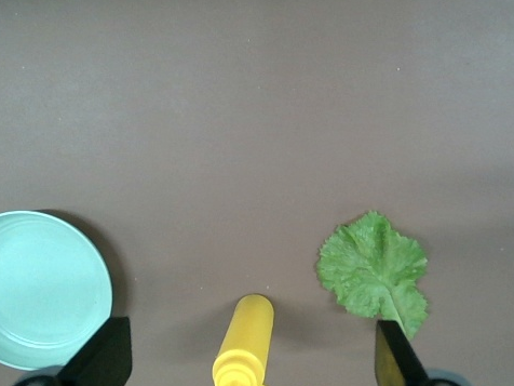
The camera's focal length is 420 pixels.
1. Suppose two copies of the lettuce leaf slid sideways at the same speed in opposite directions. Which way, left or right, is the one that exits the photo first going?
Right
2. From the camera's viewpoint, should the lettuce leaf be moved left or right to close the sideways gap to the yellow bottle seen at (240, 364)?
Left
